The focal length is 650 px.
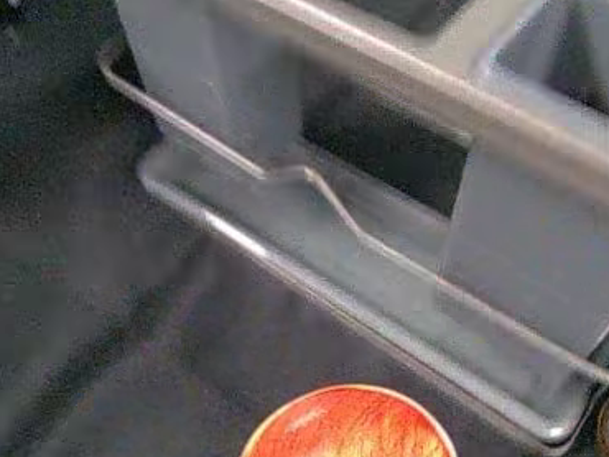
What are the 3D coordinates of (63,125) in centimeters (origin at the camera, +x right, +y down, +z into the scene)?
(-14.0, -6.0, 37.9)

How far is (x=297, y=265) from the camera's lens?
303 millimetres

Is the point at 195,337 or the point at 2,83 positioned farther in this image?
the point at 2,83

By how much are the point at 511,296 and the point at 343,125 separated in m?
0.188

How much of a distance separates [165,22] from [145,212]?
130mm

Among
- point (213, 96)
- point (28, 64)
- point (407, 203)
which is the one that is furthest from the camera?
point (28, 64)

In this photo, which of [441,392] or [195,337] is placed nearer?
[441,392]

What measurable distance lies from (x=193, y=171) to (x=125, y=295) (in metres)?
0.073

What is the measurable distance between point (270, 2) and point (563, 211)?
97 mm

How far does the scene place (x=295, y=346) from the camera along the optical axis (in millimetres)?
297

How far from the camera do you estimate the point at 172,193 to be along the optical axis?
32.8cm

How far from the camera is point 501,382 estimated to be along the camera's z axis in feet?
0.879

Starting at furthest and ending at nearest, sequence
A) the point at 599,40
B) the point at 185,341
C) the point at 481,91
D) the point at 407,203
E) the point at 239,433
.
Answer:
1. the point at 407,203
2. the point at 185,341
3. the point at 239,433
4. the point at 599,40
5. the point at 481,91

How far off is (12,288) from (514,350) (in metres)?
0.237

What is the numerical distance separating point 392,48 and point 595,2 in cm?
5.7

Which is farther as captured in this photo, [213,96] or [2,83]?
[2,83]

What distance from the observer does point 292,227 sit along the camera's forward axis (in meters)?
0.319

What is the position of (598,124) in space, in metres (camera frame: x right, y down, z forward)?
(0.067, -0.024, 0.149)

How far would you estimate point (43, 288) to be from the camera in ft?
1.045

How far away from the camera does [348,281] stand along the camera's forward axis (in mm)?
301

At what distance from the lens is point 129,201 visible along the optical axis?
1.140 feet

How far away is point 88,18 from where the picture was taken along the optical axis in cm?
43.3

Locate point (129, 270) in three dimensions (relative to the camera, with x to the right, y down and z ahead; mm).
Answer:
(-88, 21, 324)
